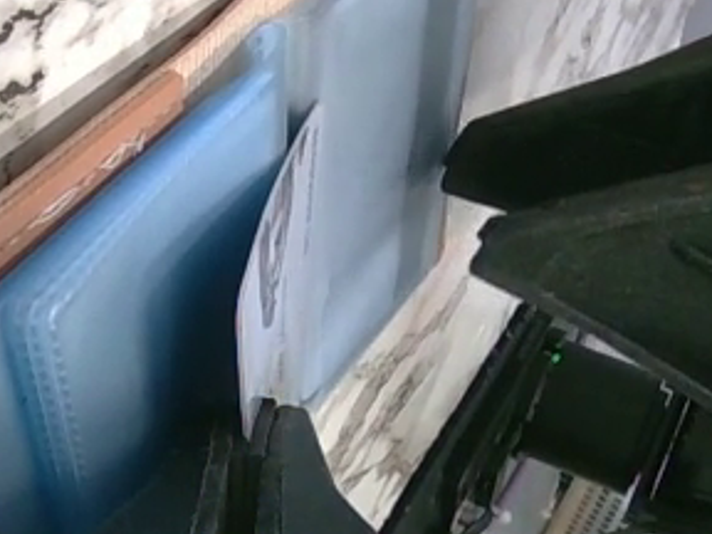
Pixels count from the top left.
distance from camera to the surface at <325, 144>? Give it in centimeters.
Somewhere near 16.3cm.
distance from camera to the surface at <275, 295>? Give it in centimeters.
Somewhere near 14.9cm.
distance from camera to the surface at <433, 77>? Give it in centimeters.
Somewhere near 19.8cm.
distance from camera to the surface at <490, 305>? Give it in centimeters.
Somewhere near 37.3cm.
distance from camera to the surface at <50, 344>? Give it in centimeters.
Somewhere near 10.2cm.
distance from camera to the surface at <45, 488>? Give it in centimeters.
Somewhere near 11.2cm.
